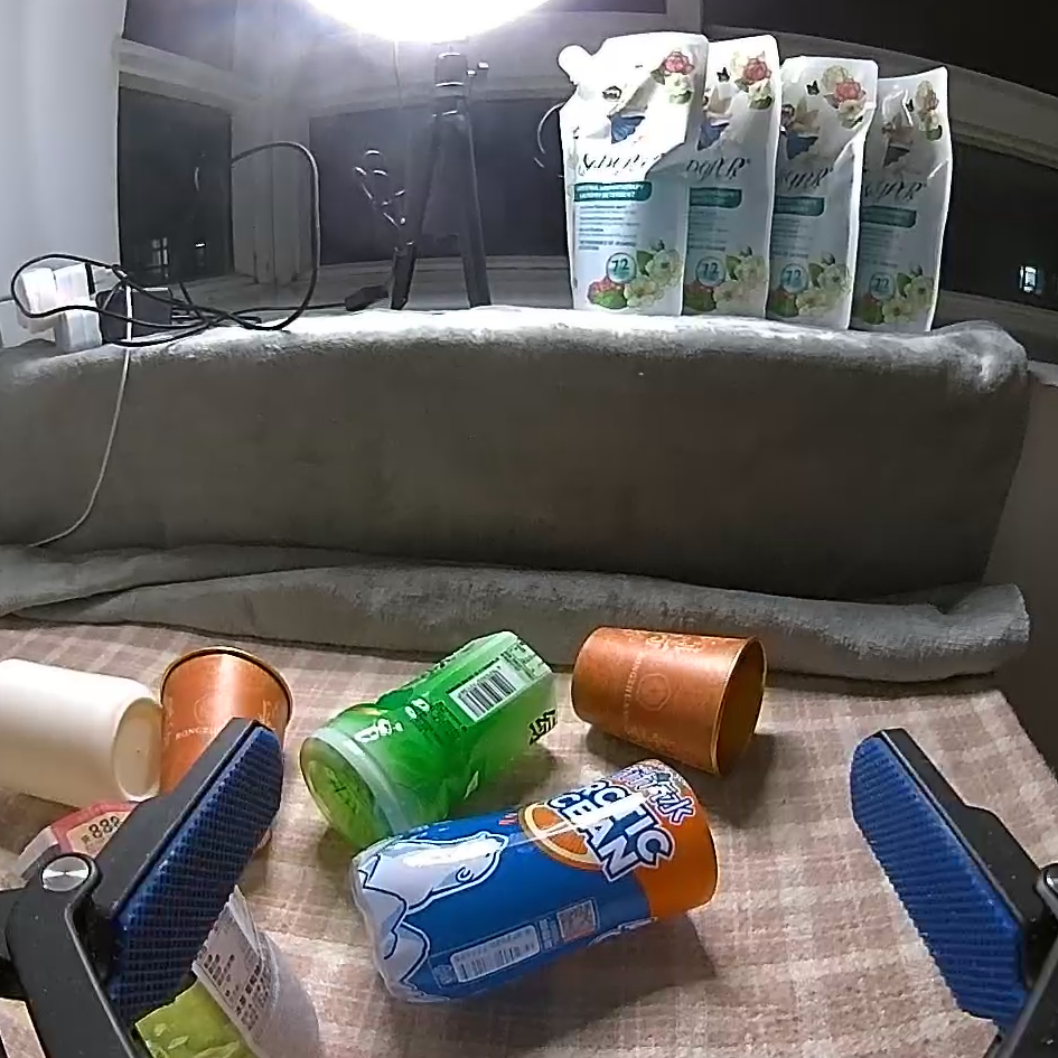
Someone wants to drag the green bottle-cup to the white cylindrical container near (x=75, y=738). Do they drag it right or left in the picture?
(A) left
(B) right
A
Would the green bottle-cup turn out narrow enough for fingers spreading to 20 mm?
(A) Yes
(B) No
B
